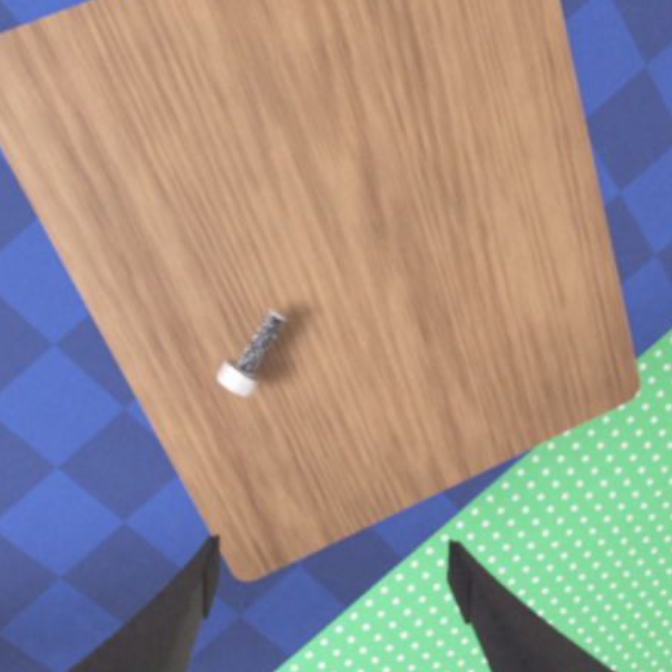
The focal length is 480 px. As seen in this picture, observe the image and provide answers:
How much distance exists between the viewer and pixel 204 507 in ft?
0.991

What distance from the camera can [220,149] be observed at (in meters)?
0.250

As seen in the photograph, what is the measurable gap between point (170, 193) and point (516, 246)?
0.211 m

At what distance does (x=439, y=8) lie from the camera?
0.847ft

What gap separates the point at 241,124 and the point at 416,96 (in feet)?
0.327

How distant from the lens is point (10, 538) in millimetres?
279

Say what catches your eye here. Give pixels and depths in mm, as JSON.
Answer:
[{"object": "bolt", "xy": [252, 356], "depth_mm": 267}]

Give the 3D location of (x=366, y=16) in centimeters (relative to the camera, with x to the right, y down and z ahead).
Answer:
(1.6, -17.2, 25.0)

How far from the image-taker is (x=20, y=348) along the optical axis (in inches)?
9.96

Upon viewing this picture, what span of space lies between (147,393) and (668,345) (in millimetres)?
1297

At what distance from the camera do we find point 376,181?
0.900ft

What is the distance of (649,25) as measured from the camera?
29.0cm

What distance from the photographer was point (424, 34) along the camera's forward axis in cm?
26.0

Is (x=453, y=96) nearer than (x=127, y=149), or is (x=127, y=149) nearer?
(x=127, y=149)

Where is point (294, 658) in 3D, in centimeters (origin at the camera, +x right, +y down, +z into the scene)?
(-10.7, 77.9, 119.0)

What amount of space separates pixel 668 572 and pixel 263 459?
1.562 meters
